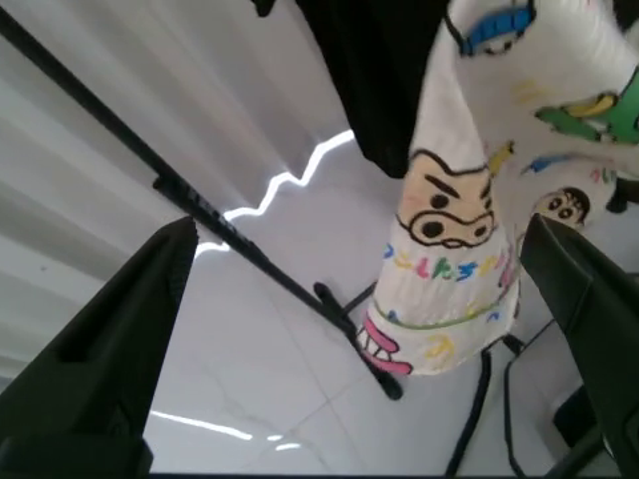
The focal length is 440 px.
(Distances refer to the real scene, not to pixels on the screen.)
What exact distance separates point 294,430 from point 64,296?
75.8 cm

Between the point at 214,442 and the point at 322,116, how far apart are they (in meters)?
0.988

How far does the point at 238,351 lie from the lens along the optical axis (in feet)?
4.135

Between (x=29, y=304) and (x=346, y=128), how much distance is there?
106.7 centimetres

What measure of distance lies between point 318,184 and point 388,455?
0.826 metres

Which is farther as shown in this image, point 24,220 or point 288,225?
point 288,225

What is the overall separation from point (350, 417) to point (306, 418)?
11.9cm

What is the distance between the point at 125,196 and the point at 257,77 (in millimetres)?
464

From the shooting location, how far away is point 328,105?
1308mm

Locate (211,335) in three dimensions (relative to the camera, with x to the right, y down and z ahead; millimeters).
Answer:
(-329, 297, 1316)

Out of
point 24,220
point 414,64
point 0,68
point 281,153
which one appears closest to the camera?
point 414,64

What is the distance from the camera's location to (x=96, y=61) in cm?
92.5

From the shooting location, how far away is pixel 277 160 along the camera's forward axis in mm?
1324

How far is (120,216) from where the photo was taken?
1165 millimetres

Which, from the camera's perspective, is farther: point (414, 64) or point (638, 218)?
point (638, 218)

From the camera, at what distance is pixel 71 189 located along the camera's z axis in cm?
105.5

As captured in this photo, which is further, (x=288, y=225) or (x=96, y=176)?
(x=288, y=225)

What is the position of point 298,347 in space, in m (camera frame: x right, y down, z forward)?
(-0.055, 0.305, 1.201)

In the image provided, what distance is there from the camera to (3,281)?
1.113 meters

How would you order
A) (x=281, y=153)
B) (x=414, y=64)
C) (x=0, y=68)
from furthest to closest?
1. (x=281, y=153)
2. (x=0, y=68)
3. (x=414, y=64)

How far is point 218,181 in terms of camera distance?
1.278 metres

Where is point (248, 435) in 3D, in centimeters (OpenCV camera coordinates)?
(-18.8, 52.5, 114.1)

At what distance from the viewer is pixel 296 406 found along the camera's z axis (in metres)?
1.128
